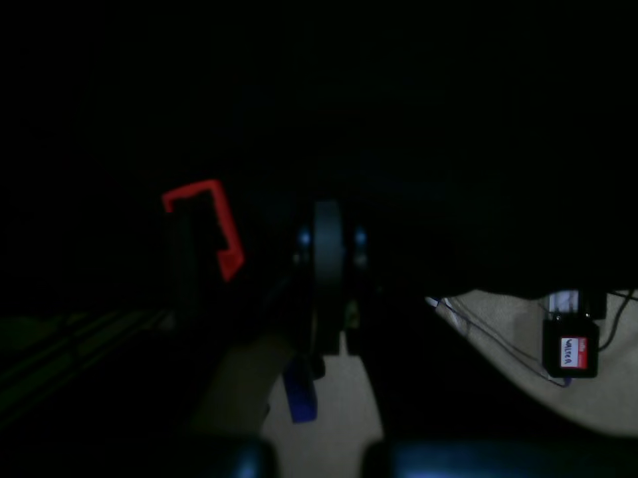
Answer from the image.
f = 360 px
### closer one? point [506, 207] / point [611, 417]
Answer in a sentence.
Between point [506, 207] and point [611, 417], the one closer to the camera is point [506, 207].

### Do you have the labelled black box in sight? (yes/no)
Yes.

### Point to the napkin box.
This photo doesn't show any napkin box.

